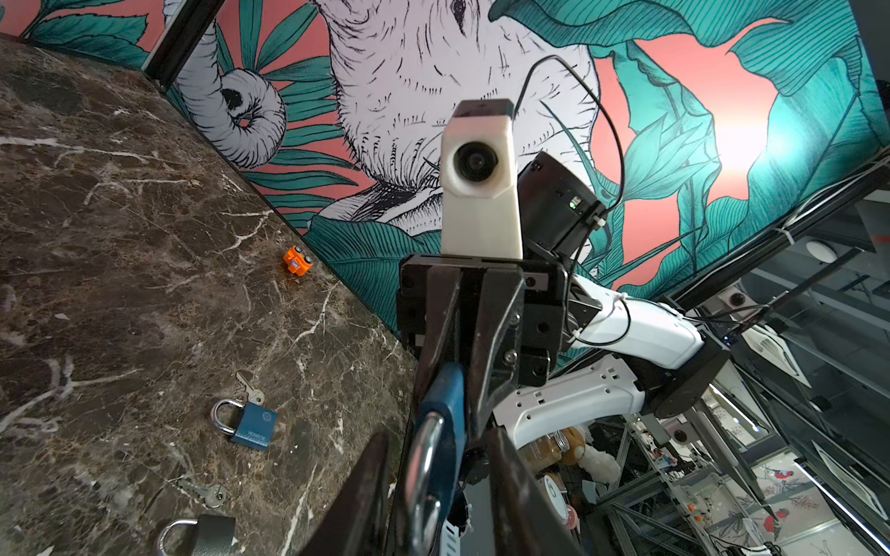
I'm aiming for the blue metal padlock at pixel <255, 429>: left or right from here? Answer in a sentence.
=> Aligning the TCP with the blue metal padlock at pixel <255, 429> requires a shift to the left.
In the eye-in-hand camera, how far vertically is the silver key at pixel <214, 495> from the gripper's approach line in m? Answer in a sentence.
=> In the tool frame, the up-or-down offset from the tool line to the silver key at pixel <214, 495> is 0.198 metres down.
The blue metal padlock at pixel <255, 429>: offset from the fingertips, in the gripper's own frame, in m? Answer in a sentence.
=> The fingertips will meet the blue metal padlock at pixel <255, 429> after a gripper-frame move of 0.180 metres left, 0.191 metres down and 0.155 metres forward.
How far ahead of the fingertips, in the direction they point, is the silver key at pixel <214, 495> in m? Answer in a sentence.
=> In the gripper's forward direction, the gap from the tips to the silver key at pixel <214, 495> measures 0.100 metres.
